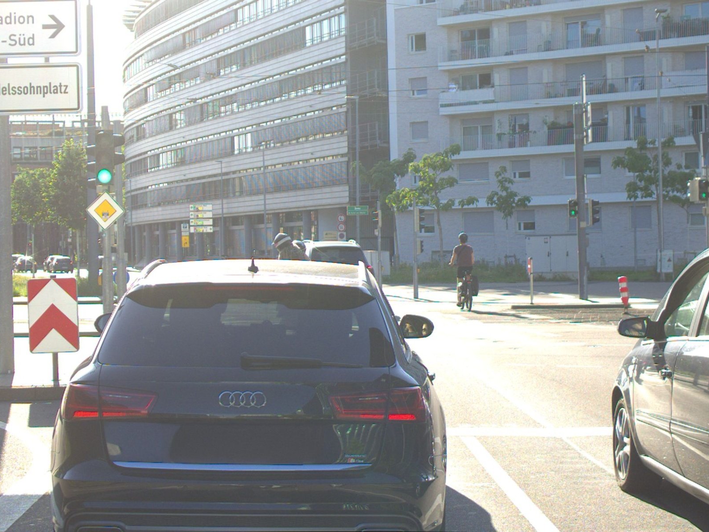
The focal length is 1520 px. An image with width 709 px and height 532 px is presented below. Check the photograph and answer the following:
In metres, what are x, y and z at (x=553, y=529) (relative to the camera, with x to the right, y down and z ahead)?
(1.08, 1.42, 8.26)

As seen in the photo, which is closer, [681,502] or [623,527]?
[623,527]

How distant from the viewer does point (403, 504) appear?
20.4 ft

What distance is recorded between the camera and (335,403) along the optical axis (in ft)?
21.1

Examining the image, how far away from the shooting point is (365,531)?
6279 mm

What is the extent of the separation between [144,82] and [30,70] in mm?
1230

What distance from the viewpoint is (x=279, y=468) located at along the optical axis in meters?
6.39

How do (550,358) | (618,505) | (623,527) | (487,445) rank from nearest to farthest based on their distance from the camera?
(623,527), (618,505), (487,445), (550,358)

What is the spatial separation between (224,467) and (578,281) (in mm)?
53381

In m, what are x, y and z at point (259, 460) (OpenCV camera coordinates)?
(-0.39, 0.79, 6.23)

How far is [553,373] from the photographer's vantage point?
692 inches

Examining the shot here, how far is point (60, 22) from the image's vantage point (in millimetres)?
16405

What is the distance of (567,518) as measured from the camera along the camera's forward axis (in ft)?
27.9

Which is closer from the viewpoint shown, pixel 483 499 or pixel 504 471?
pixel 483 499

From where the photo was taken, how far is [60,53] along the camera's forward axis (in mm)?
16386

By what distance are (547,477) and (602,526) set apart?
1.75 meters

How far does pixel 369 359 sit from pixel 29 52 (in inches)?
431

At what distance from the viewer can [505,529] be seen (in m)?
8.17

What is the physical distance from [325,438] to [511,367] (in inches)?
480

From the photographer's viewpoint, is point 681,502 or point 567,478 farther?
point 567,478

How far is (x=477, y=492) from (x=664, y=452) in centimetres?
131

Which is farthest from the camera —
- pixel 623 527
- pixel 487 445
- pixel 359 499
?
pixel 487 445

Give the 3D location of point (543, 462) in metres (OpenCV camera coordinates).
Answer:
(1.34, 1.38, 10.78)
